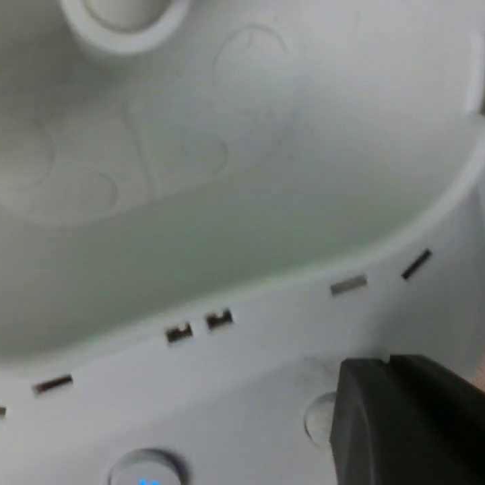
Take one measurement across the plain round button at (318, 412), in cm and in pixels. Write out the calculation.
Actual size ≈ 1.1 cm
Edge pixels: (315, 445), (321, 395)
Size in pixels = √((321 - 315)² + (445 - 395)²) = 50 px
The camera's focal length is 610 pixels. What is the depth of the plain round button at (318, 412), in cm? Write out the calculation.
Distance from the camera = focal length · actual size / size in pixels = 610 · 1.1 / 50 = 13.4 cm
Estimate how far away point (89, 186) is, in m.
0.12
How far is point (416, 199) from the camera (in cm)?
7.0
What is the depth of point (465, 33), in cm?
6.5
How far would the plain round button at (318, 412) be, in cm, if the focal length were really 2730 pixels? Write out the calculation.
Distance from the camera = focal length · actual size / size in pixels = 2730 · 1.1 / 50 = 60.1 cm
